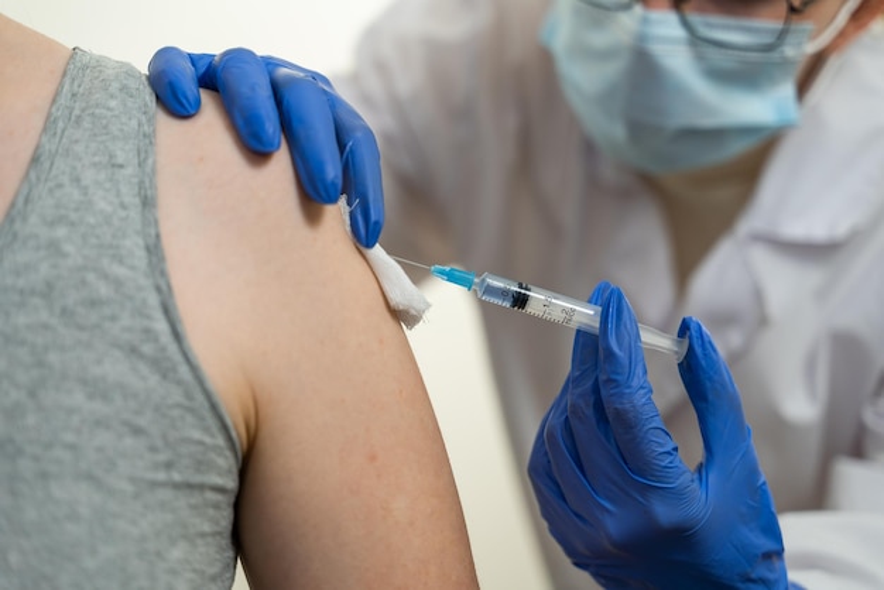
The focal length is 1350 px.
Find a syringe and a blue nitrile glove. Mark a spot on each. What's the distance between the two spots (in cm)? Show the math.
Syringe: pixel (545, 304), depth ≈ 59.4 cm
Blue nitrile glove: pixel (301, 115), depth ≈ 53.4 cm
Offset across the image ≈ 12.6 cm
Depth offset = 59.4 - 53.4 = 6.0 cm
Distance = √(offset across the image² + depth offset²) = √(12.6² + 6.0²) = 14.0 cm
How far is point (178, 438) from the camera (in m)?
0.462
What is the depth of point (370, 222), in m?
0.524
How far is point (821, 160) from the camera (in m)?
0.776
